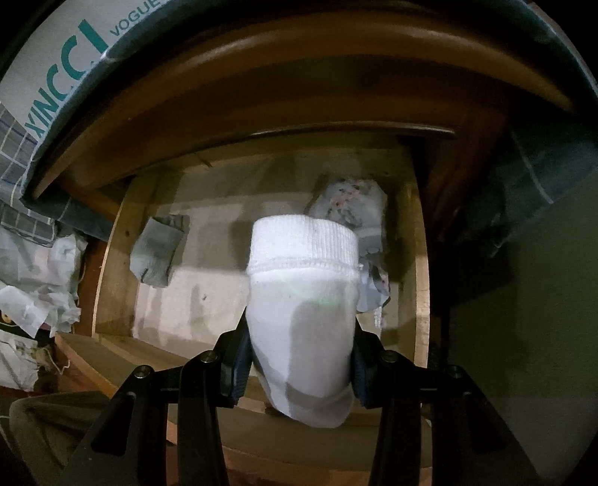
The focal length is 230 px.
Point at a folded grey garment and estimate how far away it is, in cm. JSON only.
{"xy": [159, 250], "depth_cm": 25.4}
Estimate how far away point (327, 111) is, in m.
0.105
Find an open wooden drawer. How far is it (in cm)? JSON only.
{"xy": [420, 283], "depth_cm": 14.1}
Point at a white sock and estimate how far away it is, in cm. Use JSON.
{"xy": [302, 329], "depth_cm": 8.6}
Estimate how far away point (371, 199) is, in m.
0.193
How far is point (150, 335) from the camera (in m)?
0.250
